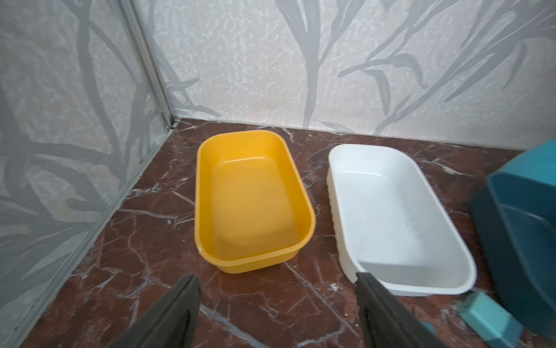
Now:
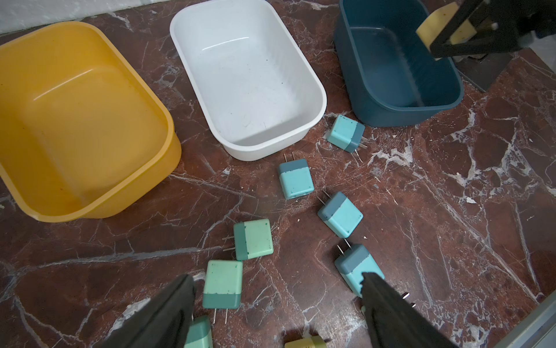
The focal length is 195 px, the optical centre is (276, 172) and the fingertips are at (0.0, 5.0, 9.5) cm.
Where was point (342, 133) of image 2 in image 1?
[487, 319]
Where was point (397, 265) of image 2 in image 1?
out of view
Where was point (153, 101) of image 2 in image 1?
[302, 198]
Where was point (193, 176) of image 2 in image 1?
[302, 273]
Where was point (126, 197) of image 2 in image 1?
[252, 266]
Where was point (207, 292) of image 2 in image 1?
out of view
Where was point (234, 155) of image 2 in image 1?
[347, 273]
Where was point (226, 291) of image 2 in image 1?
out of view
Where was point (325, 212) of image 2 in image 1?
out of view
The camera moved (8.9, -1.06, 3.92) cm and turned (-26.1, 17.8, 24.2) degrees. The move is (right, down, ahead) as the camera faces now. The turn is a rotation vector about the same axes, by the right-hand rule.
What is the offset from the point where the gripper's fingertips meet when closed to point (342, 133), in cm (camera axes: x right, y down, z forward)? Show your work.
Same point in image 1: (487, 319)
Lens distortion: small
With the camera's turn undone = (487, 319) rotated by (26.1, -17.8, -24.2) degrees = (386, 140)
Disparity in x = 386 - 342 = 44 px
Pixels from centre = 386 - 276 = 110 px
Depth = (focal length * move right - pixels from centre * move ahead) / disparity = (195 * 8.9 - 110 * 3.92) / 44 = (1735.5 - 431.2) / 44 = 1304.3 / 44 = 29.6 cm
Right of the camera: about 9.9 cm
Down from the camera: about -5.7 cm
From the fingertips = (right, down, depth) - fingertips = (9.9, -5.7, 29.6) - (0.0, 5.0, 9.5) = (9.9, -10.7, 20.1) cm
Would closing now pinch that exact spot? no
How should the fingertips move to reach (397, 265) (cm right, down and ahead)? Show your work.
Same point in image 1: out of view, so can't triangulate
Estimated depth: about 27.1 cm
Right of the camera: about 16.8 cm
Down from the camera: about 12.0 cm
From the fingertips = (right, down, depth) - fingertips = (16.8, 12.0, 27.1) - (0.0, 5.0, 9.5) = (16.8, 7.0, 17.6) cm
Would closing now pinch that exact spot? no
